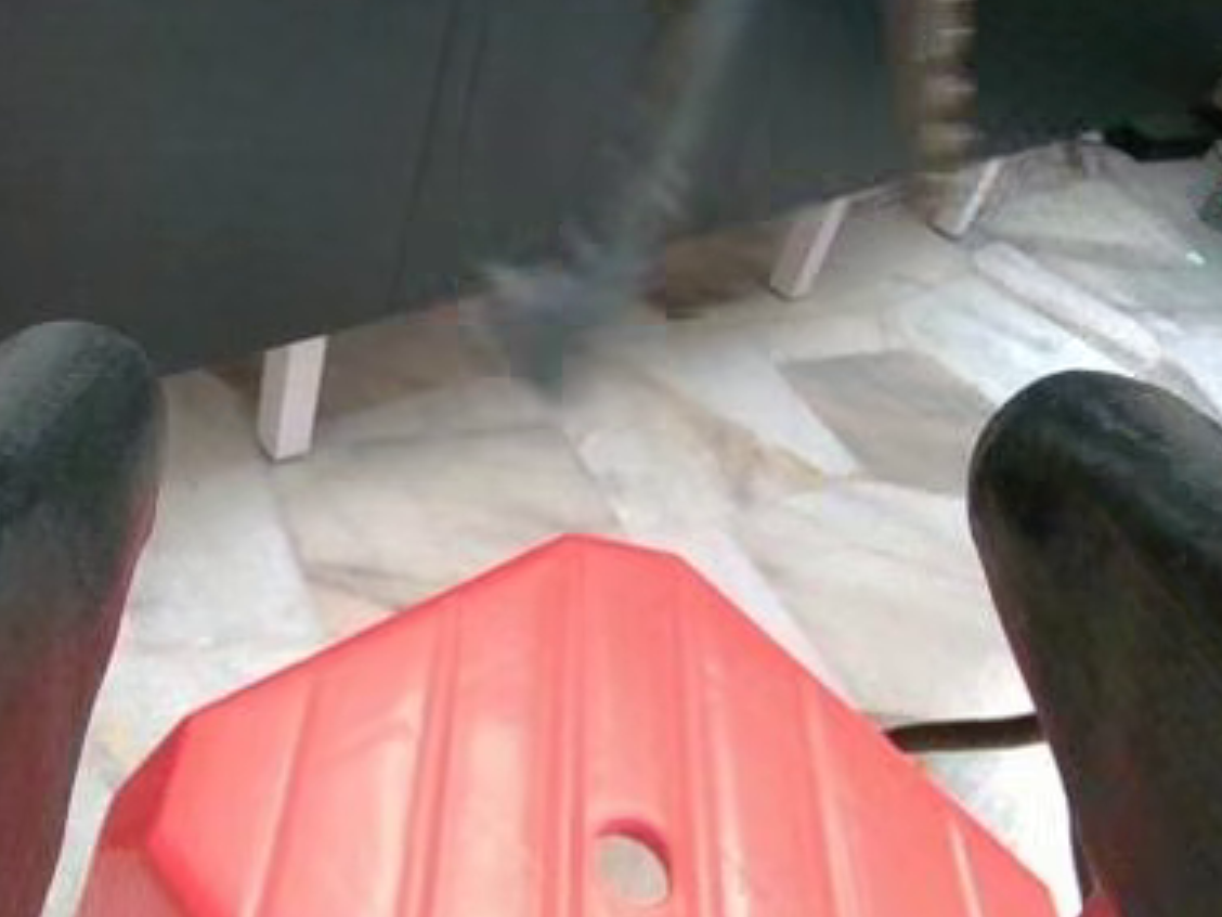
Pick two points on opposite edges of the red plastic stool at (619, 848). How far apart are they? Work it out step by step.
Physical size ~ 33.6 cm
Edges: (99, 848), (999, 848)
Size in the image = 999 - 99 = 900 px
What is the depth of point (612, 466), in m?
1.355
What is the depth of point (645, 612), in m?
0.564
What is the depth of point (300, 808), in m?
0.454
